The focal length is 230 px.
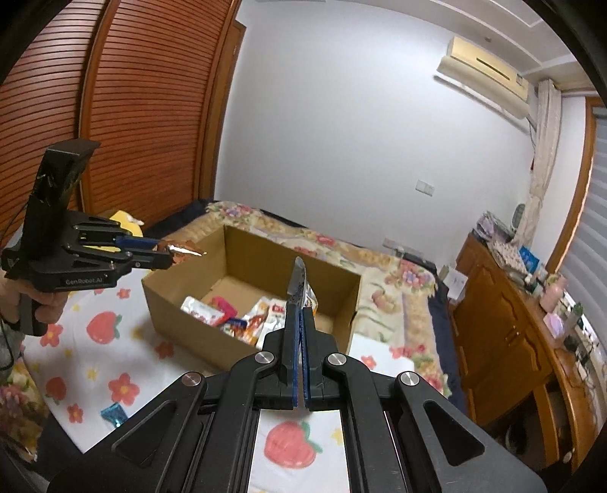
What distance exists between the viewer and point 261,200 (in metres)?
2.261

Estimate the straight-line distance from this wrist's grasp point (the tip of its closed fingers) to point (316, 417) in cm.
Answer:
27.2

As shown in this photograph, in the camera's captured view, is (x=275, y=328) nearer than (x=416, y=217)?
Yes

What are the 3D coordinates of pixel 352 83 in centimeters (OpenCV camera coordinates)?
(45.4, -137.5, 152.0)

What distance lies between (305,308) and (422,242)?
2159 millimetres

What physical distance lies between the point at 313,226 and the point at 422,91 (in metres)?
1.605

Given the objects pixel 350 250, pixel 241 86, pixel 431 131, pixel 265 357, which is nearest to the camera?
pixel 265 357

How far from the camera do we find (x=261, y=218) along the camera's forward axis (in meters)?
1.400

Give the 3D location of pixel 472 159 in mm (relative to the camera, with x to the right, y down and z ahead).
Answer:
(1490, -785, 1454)

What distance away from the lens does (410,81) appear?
4.445ft

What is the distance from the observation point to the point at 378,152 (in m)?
1.732

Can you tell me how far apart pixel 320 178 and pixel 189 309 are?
1.830 metres

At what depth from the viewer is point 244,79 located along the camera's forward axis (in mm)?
1732

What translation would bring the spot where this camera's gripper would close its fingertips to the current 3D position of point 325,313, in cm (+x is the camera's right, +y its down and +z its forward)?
(6.0, 9.8, 36.3)

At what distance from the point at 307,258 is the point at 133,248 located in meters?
0.318

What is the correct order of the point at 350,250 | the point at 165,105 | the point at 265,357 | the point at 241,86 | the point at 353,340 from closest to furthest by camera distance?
the point at 265,357 < the point at 353,340 < the point at 165,105 < the point at 350,250 < the point at 241,86

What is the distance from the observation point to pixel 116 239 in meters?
0.190

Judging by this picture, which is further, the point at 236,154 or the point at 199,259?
the point at 236,154

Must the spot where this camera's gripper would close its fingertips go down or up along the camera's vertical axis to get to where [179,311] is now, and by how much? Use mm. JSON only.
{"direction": "down", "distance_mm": 43}

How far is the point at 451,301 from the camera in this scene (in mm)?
1609

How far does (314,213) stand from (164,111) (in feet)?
5.234

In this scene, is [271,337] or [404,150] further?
[404,150]

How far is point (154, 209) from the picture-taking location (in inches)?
37.56

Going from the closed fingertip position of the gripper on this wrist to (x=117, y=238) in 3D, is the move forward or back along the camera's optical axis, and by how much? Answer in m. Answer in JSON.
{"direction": "forward", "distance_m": 0.058}

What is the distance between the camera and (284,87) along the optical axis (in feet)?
5.538

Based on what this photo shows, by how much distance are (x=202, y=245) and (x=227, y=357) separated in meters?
0.220

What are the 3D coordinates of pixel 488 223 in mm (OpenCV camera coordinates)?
(1600, -235, 1469)
